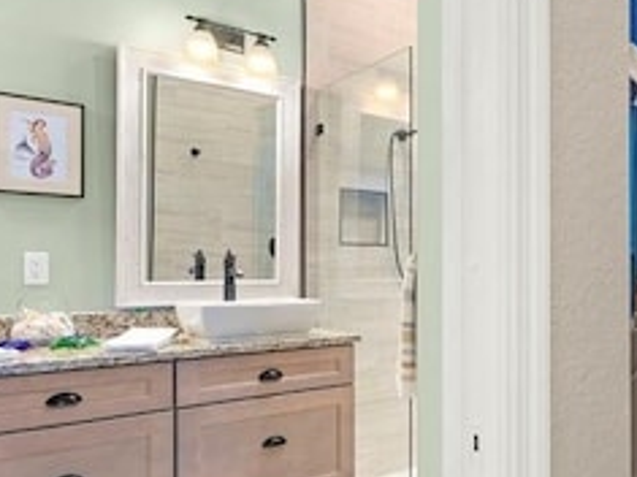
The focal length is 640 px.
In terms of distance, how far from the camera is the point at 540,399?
671mm

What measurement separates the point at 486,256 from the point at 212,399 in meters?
1.82

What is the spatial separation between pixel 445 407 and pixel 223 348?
1.71 m

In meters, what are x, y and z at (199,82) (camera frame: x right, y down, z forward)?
(-0.41, -0.61, 2.87)

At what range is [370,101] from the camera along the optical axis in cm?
302

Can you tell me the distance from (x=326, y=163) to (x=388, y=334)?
2.72 feet

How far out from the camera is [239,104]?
2.94m

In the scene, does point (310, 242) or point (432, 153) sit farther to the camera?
point (310, 242)

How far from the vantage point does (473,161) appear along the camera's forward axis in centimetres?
72

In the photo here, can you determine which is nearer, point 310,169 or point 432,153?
point 432,153

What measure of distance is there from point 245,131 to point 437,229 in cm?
226

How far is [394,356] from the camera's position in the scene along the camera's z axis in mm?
2974

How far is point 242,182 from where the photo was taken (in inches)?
116

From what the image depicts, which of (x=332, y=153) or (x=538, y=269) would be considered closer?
(x=538, y=269)

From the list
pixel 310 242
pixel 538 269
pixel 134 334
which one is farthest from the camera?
pixel 310 242

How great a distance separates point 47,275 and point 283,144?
3.35 feet

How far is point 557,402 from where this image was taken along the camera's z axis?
0.71 meters

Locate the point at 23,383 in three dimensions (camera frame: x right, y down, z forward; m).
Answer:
(-0.77, 0.42, 2.11)

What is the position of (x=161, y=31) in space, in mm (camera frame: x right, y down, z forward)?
(-537, -792, 2833)

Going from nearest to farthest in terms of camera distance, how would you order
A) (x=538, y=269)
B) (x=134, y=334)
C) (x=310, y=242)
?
1. (x=538, y=269)
2. (x=134, y=334)
3. (x=310, y=242)

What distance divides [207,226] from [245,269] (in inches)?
9.2

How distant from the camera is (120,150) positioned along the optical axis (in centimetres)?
272

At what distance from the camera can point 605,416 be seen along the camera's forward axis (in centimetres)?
76
